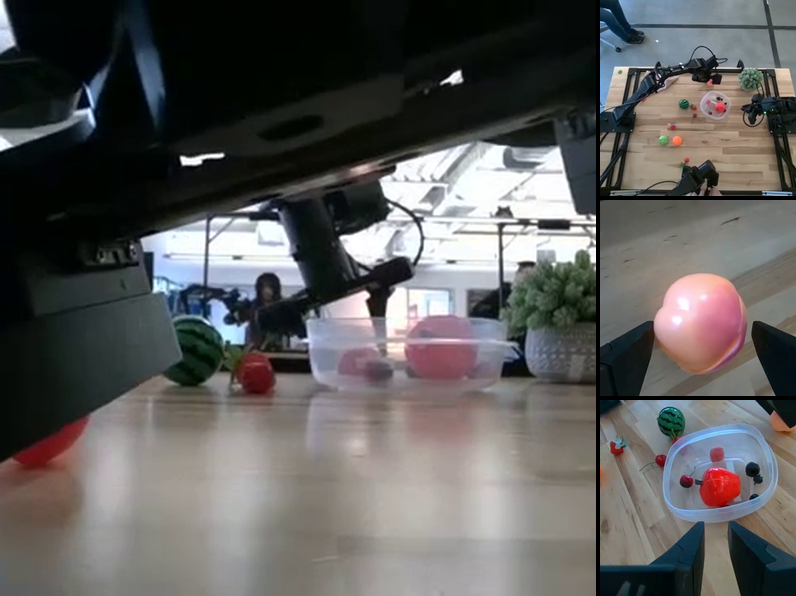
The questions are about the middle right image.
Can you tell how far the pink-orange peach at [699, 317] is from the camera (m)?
Approximately 0.092 m.
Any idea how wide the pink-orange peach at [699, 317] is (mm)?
Approximately 55 mm.
